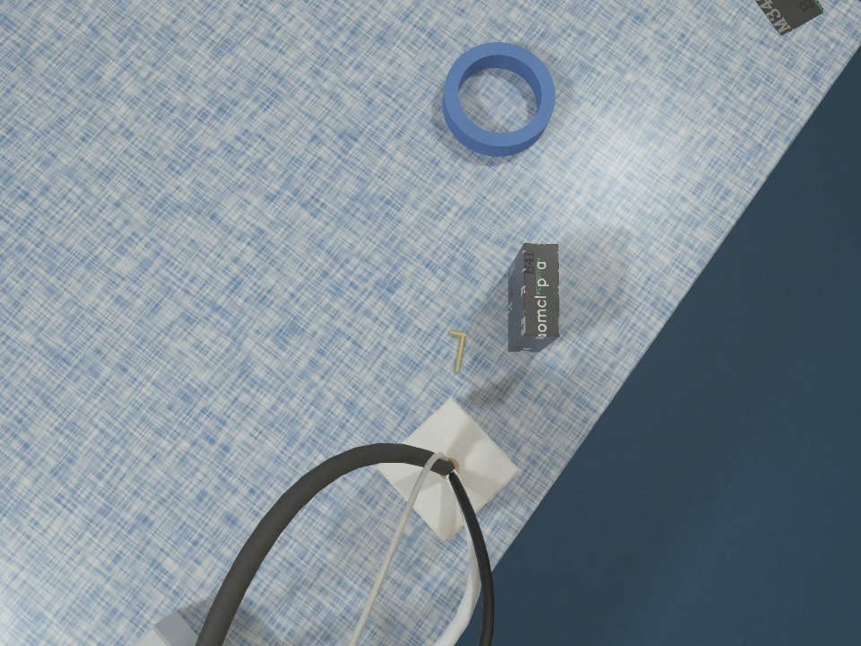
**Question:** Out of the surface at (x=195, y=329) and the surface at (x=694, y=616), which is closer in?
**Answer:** surface at (x=195, y=329)

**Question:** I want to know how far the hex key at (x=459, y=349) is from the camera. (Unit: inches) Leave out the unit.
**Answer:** 26.7

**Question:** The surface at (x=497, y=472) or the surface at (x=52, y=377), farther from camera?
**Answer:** surface at (x=52, y=377)

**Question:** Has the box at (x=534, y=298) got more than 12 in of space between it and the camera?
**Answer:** yes

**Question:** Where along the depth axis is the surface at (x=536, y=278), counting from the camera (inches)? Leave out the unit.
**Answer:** 24.0

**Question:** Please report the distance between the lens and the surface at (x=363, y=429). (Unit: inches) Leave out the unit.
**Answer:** 26.2

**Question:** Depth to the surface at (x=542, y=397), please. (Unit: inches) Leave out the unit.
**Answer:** 26.7

